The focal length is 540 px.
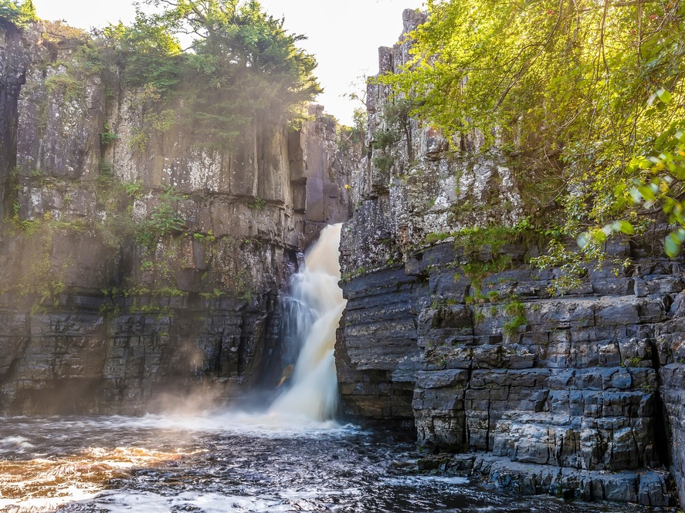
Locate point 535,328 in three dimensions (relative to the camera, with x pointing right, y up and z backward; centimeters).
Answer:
(430, -160, -1181)

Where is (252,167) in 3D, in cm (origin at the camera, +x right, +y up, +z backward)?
(-435, 429, -2596)

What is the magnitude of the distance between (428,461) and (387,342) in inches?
218

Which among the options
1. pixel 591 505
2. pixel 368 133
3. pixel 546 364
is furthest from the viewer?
pixel 368 133

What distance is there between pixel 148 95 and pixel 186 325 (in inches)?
443

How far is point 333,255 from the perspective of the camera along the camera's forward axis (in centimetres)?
2841

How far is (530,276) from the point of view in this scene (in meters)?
12.6

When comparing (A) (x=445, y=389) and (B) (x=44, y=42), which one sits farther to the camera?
(B) (x=44, y=42)

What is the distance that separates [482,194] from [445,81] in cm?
604

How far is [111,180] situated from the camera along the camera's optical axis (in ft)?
79.2

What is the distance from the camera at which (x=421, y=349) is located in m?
13.6

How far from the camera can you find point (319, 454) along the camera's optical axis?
44.9 ft

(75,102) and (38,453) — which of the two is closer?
(38,453)

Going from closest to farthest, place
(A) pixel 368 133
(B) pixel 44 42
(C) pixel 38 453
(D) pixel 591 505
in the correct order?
(D) pixel 591 505
(C) pixel 38 453
(A) pixel 368 133
(B) pixel 44 42

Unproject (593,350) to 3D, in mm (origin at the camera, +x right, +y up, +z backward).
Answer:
(5099, -1913, -10740)

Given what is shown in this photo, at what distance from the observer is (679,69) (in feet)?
18.8

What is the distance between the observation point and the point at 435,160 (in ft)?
53.5

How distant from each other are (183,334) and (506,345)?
50.0 ft

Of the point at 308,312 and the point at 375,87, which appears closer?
the point at 375,87

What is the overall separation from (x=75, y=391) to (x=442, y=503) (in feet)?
58.0

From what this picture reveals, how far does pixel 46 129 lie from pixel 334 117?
17.5 m

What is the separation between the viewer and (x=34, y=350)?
21.1 m

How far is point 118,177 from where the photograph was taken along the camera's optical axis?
80.2 feet
